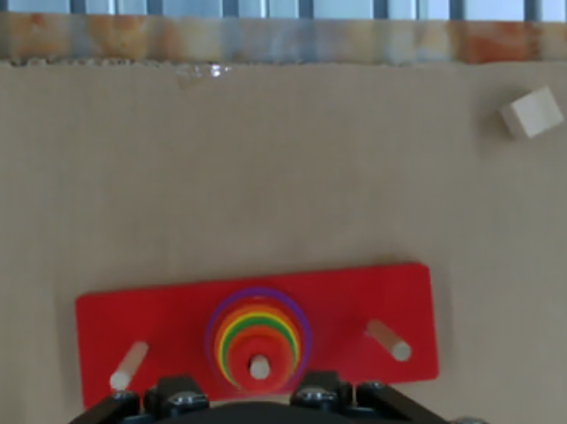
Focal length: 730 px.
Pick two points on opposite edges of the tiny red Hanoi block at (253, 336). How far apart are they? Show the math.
Real size ~ 18.0 cm
Opposite edges: (80, 353), (433, 320)
Apparent size = sqrt((433 - 80)**2 + (353 - 320)**2) = 355 px
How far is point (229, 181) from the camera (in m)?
0.384
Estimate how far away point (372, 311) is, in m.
0.375
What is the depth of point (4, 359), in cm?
38.3
